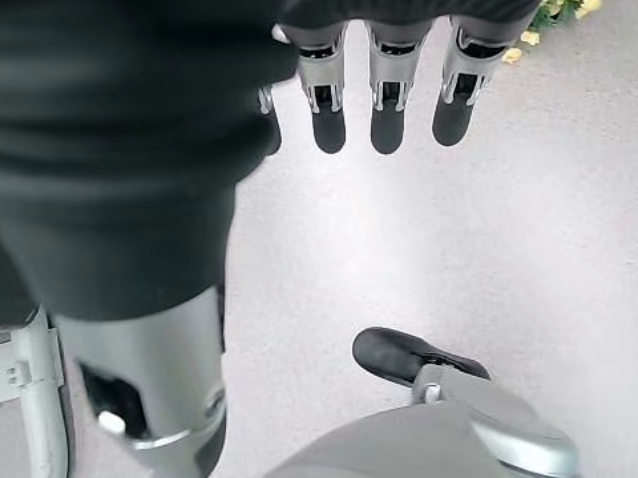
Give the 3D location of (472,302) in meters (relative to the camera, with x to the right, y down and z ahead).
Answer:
(0.216, 0.089, 0.581)

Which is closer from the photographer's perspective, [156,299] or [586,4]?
[156,299]

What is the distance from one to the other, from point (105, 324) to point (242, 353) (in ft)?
1.966

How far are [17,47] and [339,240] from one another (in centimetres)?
58.3

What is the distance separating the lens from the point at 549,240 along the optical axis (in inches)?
22.57

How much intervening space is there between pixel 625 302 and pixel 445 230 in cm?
25.0

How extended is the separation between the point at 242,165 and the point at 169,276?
2.0 centimetres

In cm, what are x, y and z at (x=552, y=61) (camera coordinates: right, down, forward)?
(33.6, -25.5, 60.1)

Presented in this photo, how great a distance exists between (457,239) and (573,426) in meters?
0.286

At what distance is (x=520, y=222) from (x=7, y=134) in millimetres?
621

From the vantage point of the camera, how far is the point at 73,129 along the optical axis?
49 mm

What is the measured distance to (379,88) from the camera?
165 millimetres

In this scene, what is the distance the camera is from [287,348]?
61.9 centimetres

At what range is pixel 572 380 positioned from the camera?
547 mm

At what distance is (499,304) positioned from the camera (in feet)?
1.887

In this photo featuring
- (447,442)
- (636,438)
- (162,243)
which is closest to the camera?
(162,243)

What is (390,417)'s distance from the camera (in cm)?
20.1

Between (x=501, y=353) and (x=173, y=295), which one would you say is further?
(x=501, y=353)

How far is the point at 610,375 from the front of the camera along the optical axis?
21.24 inches

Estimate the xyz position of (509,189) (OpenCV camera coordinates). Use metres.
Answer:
(0.271, -0.071, 0.590)

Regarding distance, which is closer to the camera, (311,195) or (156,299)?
(156,299)

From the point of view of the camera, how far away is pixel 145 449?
0.243 ft

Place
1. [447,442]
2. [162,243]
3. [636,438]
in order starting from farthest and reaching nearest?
[636,438]
[447,442]
[162,243]
